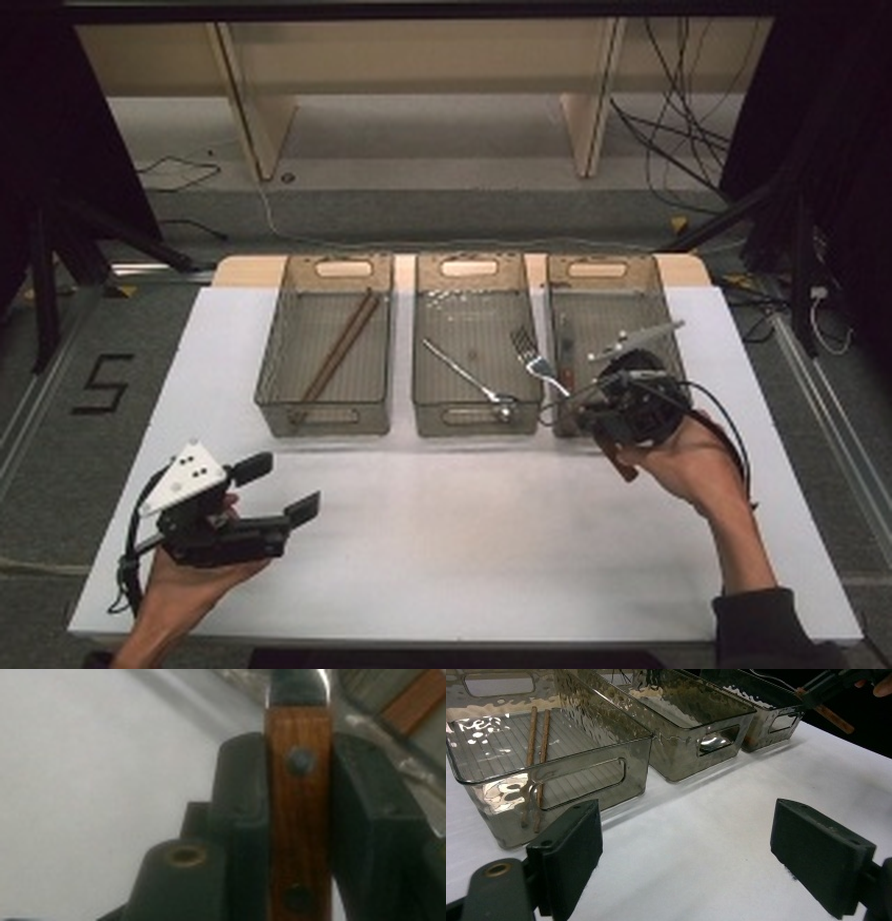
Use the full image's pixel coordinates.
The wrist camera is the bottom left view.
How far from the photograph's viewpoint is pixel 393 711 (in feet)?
0.69

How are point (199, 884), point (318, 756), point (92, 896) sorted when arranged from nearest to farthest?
point (199, 884) < point (318, 756) < point (92, 896)

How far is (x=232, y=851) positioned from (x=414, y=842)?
26 millimetres

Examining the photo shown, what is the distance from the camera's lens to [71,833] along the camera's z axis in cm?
21.5

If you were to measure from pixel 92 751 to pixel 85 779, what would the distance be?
0.041 feet

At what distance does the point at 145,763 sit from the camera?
21.9 centimetres

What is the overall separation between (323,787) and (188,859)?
0.092 feet

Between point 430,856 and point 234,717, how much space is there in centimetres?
16.0

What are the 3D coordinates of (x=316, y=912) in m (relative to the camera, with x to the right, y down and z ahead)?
(0.016, 0.020, 0.087)

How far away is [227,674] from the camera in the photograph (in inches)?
8.23

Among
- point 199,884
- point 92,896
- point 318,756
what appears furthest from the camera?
point 92,896

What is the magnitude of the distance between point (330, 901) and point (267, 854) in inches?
0.84

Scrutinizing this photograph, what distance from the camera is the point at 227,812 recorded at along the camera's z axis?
0.07 meters

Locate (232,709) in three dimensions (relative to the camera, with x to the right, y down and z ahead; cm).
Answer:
(0.4, -3.8, 22.0)

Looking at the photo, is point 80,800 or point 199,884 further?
point 80,800

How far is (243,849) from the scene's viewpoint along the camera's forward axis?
0.238ft

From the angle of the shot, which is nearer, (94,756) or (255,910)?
(255,910)

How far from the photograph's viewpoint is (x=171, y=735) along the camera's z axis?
22.0 centimetres

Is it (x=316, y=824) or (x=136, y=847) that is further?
(x=136, y=847)

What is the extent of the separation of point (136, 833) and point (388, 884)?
0.15 meters

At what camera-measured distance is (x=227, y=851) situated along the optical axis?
7.2 cm

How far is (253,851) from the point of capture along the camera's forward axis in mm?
73

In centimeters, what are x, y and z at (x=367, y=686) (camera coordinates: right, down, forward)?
(6.4, -4.7, 21.5)
